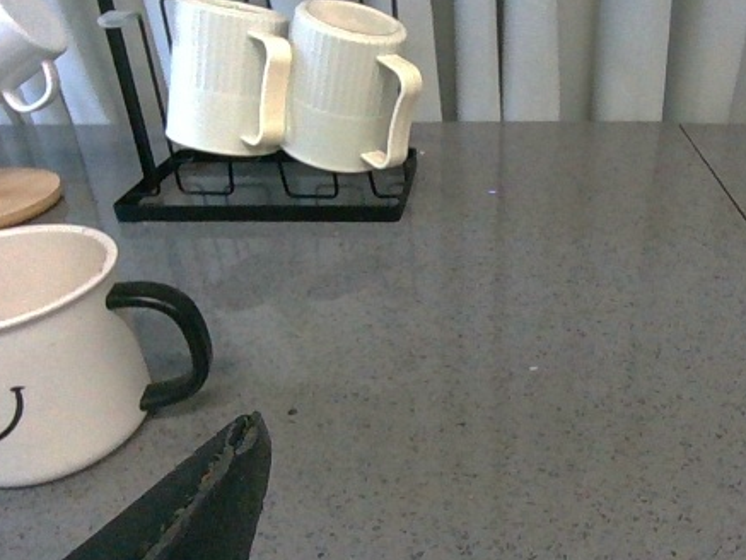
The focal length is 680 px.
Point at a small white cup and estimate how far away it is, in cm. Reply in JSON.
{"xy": [355, 91], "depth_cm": 43.6}
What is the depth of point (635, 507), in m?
0.28
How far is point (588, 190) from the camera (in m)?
0.56
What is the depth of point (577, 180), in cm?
57.8
